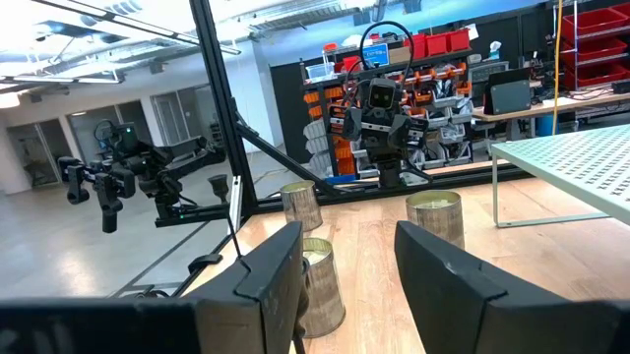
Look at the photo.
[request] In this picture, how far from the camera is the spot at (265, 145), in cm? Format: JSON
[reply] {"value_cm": 76.9}
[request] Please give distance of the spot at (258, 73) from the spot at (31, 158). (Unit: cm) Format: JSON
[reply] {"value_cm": 338.4}
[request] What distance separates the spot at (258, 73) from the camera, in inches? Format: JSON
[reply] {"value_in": 174.2}
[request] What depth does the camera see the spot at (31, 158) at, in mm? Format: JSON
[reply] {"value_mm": 4385}
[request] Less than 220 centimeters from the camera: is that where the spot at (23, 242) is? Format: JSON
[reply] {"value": false}
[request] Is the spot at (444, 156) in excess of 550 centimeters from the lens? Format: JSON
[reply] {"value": false}
